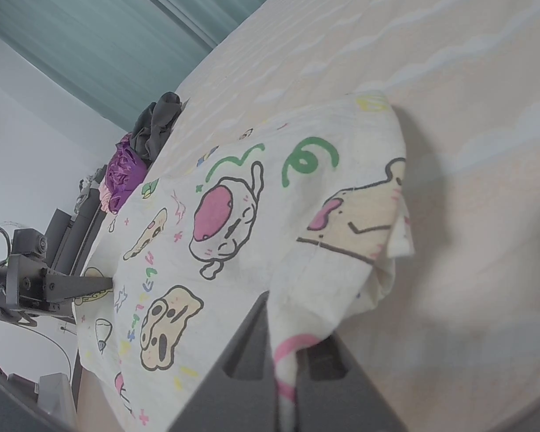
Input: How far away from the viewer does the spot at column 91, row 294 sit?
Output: 0.175 m.
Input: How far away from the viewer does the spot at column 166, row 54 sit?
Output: 1.383 m.
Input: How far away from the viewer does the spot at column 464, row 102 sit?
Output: 0.084 m.
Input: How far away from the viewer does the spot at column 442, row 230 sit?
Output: 0.079 m.
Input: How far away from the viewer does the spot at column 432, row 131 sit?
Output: 0.095 m.
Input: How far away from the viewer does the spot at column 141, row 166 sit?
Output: 0.544 m.
